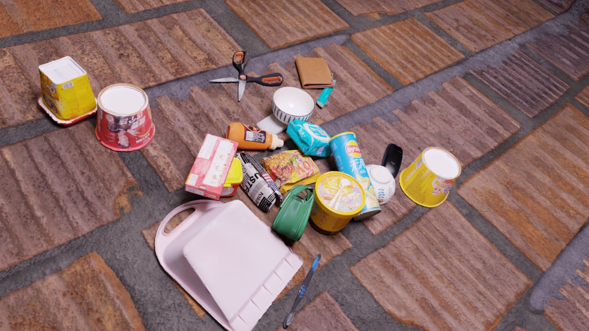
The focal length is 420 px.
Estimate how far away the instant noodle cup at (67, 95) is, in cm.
99.1
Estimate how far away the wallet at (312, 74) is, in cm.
133.9
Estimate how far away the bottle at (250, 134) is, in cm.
108.6
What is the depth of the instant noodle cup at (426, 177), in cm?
112.0
